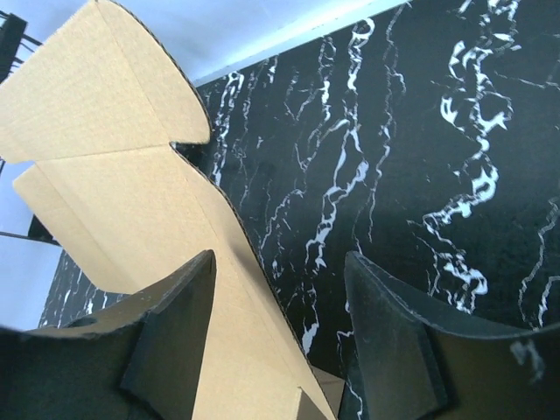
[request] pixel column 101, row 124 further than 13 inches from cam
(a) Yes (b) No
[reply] b
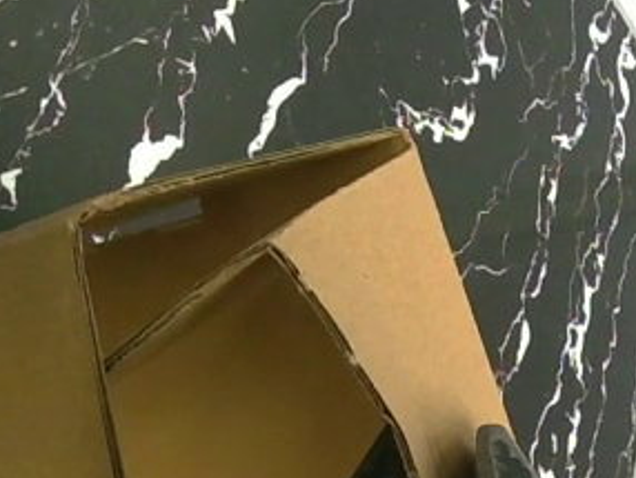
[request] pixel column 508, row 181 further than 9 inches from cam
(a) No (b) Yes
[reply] b
